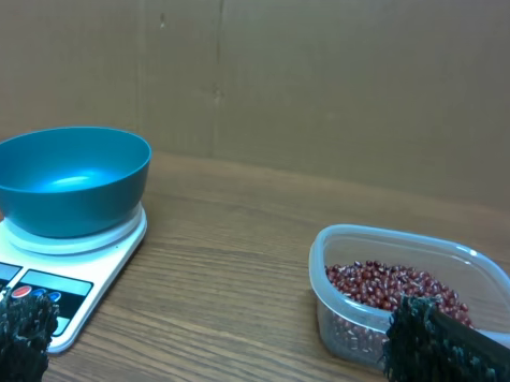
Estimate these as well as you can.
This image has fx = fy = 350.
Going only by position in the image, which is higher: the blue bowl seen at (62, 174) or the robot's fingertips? the blue bowl seen at (62, 174)
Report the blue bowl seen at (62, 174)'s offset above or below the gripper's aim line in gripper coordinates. down by 93 mm
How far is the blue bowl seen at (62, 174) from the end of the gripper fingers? around 392 mm
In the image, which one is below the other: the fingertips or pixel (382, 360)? pixel (382, 360)
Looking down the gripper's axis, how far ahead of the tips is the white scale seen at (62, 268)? around 192 mm
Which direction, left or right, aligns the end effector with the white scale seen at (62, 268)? left
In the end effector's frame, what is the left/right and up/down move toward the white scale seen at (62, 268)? left by 154 mm, then down by 134 mm
